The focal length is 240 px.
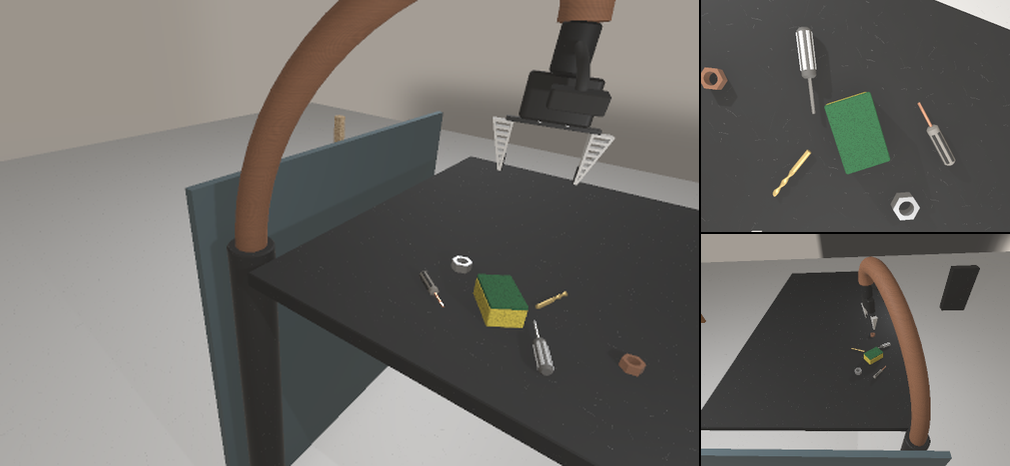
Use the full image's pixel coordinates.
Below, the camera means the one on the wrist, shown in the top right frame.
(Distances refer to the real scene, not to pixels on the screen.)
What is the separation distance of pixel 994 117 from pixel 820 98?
0.242m

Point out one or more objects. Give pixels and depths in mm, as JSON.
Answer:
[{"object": "screwdriver", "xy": [807, 58], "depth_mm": 300}, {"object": "nut", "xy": [907, 212], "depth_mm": 338}, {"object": "sponge", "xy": [857, 132], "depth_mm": 291}]

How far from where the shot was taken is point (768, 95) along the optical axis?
0.318 metres

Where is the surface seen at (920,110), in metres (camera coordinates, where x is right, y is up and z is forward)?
(0.087, 0.007, 0.335)

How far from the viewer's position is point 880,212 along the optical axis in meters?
0.344

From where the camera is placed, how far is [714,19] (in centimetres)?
30.6

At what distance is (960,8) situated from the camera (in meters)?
1.231

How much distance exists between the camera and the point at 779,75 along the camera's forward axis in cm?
31.7

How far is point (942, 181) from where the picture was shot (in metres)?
0.346

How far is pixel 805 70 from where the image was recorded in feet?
0.987

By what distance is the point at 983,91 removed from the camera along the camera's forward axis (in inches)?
13.33

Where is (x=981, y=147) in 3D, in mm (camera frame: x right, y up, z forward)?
(177, -45, 346)

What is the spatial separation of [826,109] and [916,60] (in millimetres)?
139
